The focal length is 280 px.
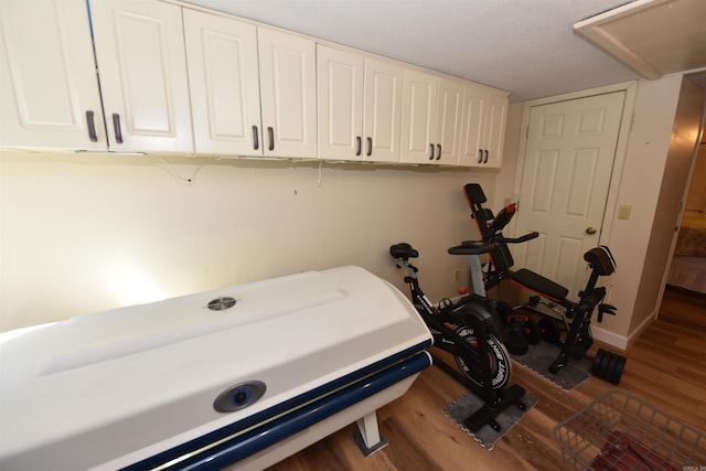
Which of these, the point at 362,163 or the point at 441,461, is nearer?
the point at 441,461

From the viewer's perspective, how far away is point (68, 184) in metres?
1.32

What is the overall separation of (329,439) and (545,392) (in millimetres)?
1485

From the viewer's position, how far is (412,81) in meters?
1.94

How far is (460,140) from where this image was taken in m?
2.28

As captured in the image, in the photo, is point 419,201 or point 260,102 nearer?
point 260,102

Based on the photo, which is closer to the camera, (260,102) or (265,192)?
(260,102)

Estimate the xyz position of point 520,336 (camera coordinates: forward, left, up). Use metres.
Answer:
(2.20, -1.32, -0.80)

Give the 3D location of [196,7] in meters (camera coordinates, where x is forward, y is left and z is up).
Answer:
(1.25, 0.70, 1.03)

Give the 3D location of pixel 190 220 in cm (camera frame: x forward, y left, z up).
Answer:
(160, 94, 9)

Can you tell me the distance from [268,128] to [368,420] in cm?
164

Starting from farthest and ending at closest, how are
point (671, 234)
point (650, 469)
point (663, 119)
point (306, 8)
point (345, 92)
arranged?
point (671, 234)
point (663, 119)
point (345, 92)
point (306, 8)
point (650, 469)

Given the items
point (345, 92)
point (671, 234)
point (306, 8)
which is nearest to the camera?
point (306, 8)

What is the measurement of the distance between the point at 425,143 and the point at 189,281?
1.84 meters

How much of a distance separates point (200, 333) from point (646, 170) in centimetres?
319

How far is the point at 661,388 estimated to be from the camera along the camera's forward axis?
193 centimetres

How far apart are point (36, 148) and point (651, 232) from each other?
3.76 metres

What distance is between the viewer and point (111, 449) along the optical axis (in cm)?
76

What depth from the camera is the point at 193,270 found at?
5.42 feet

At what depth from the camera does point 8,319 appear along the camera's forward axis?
1282mm

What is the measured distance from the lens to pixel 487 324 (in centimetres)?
173

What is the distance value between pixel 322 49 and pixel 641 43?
178cm

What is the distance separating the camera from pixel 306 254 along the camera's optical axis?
201 cm
